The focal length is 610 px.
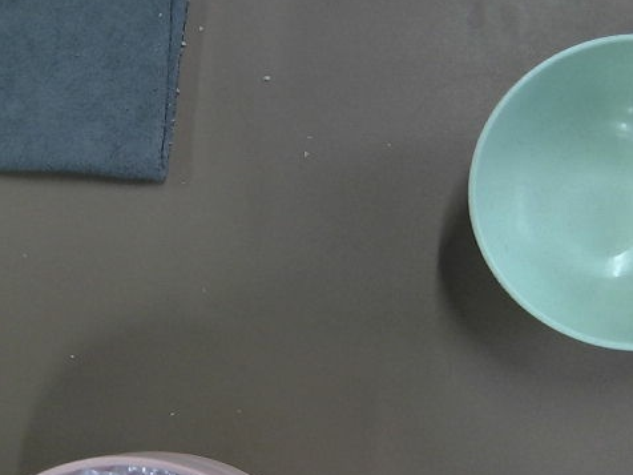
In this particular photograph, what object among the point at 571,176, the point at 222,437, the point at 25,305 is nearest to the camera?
the point at 571,176

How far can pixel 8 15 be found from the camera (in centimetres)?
37.2

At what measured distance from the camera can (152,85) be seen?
35.2cm

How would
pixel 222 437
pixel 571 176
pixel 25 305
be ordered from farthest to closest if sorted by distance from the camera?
1. pixel 25 305
2. pixel 222 437
3. pixel 571 176

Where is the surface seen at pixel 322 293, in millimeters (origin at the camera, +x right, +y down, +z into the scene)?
(3, 31, 340)

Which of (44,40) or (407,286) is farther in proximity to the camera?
(44,40)

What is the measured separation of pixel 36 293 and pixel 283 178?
0.544 ft

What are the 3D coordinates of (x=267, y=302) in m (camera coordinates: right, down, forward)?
(-0.027, 0.037, 0.344)

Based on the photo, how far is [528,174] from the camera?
1.023ft

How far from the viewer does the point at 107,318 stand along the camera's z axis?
14.09 inches

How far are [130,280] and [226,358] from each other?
7.4 centimetres

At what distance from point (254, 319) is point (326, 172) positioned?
92 millimetres

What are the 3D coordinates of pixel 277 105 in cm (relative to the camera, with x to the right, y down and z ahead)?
(-2.2, -7.5, 35.1)

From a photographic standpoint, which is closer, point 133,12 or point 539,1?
point 539,1

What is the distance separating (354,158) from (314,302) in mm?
83

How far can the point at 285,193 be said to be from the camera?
0.347m

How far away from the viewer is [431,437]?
0.325 metres

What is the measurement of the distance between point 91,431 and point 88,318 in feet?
0.216

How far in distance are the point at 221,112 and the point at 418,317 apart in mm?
161

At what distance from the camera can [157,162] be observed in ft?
1.144

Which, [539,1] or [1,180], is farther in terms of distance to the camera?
[1,180]

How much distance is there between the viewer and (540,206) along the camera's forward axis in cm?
31.6

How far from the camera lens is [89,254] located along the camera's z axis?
1.189 ft
